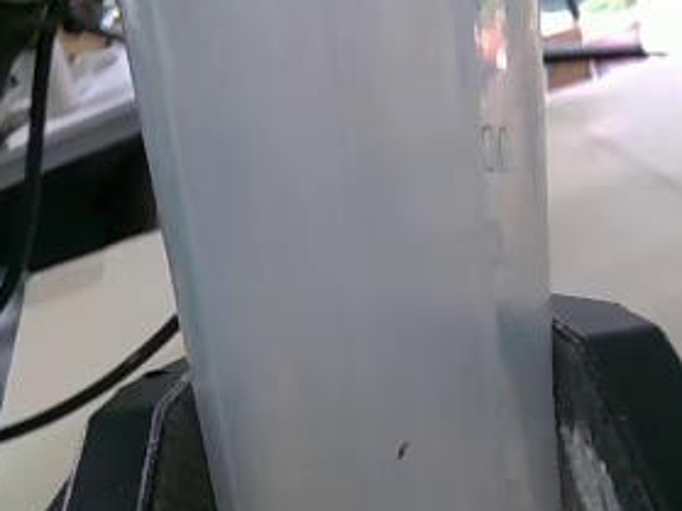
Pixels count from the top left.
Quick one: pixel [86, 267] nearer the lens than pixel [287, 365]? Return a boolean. False
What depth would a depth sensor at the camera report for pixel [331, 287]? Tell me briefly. 3.0 inches, roughly.
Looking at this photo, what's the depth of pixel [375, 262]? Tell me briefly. 3.0 inches, roughly.
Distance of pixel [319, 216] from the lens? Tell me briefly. Looks like 3.0 inches.
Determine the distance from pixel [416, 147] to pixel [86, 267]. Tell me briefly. Around 24.4 inches, point to point.
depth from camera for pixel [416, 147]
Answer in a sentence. I'd say 3.0 inches.
